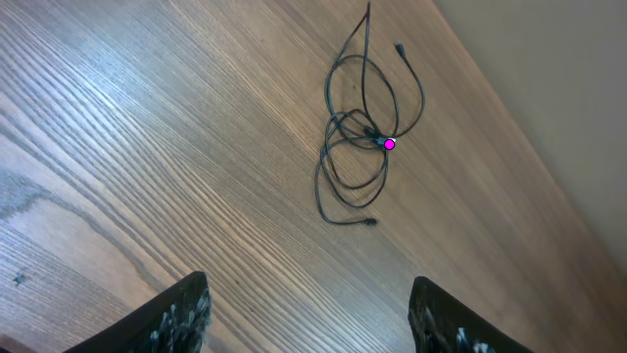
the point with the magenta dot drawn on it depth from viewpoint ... 47.8 cm
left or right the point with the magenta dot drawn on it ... Right
